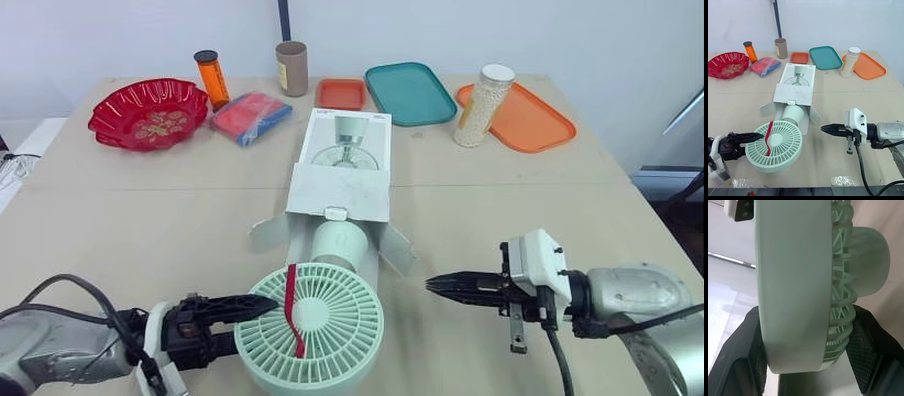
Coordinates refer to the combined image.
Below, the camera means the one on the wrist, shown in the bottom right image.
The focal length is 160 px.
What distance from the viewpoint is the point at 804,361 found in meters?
0.070

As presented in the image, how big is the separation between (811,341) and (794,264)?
1.20 inches

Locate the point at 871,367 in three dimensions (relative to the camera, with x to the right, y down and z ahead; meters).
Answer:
(0.025, 0.027, 0.063)

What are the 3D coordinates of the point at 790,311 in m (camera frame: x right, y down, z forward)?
(-0.006, 0.005, 0.059)

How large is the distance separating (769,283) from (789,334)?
21 millimetres

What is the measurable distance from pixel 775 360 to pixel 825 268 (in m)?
0.043

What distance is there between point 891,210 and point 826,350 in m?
0.235

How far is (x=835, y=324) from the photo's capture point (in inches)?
2.64

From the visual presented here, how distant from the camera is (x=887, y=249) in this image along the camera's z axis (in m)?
0.110

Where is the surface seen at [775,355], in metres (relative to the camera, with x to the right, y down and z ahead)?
(-0.013, 0.024, 0.065)

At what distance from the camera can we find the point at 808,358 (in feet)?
0.227

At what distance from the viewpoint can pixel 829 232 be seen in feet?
0.190

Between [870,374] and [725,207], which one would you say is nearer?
[870,374]

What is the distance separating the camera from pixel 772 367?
0.230 ft

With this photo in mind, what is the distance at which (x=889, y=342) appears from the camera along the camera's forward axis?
64 mm

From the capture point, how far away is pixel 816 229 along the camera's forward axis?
57 mm

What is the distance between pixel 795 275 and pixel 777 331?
22 mm

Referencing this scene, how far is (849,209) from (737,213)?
0.226 m

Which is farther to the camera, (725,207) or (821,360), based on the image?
(725,207)

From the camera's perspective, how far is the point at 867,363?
6.4 cm
